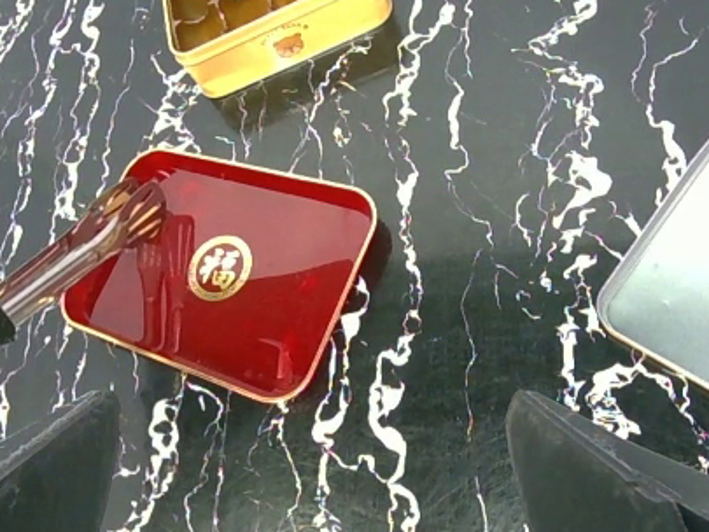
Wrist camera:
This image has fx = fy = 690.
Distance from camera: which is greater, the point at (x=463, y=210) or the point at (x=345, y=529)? the point at (x=463, y=210)
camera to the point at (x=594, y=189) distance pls 471 mm
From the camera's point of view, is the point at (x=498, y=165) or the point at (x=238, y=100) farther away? the point at (x=238, y=100)
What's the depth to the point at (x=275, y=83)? 602 mm
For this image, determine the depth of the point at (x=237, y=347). 500 mm
